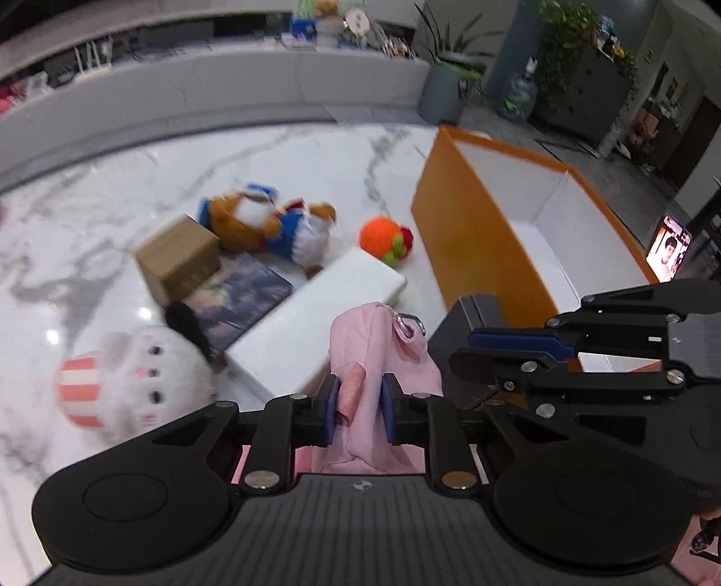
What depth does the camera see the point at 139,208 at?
Roughly 331 millimeters
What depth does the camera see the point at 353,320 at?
Roughly 154 millimeters
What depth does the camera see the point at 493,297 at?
Roughly 243 millimeters
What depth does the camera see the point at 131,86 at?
Roughly 980 millimeters
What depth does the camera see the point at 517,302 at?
Roughly 220 millimeters
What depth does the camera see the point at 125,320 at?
Roughly 252 millimeters
